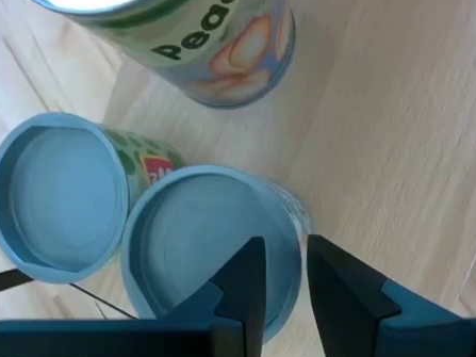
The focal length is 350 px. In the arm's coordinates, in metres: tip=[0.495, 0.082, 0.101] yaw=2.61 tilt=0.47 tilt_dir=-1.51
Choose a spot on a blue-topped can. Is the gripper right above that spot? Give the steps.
Blue-topped can: at (207, 236)
Spot straight below the gripper: (284, 250)
Offset right in the image: about -0.028 m
Offset up in the image: about 0.004 m
Image right, in the arm's axes = (cos(yaw), sin(yaw)) = (cos(2.61), sin(2.61)) = (-0.862, 0.507)
Image up, in the arm's axes = (-sin(yaw), cos(yaw)) = (-0.507, -0.862)
Move = offset right * image right + offset up * image up = -0.028 * (-0.862, 0.507) + 0.004 * (-0.507, -0.862) = (0.022, -0.018) m
Goal = tip + move = (0.495, 0.082) + (0.022, -0.018) = (0.517, 0.064) m
Length of the move = sqrt(0.022^2 + (-0.018)^2) = 0.028 m
Lined up (within 0.02 m)? 0.028 >= 0.02, so no
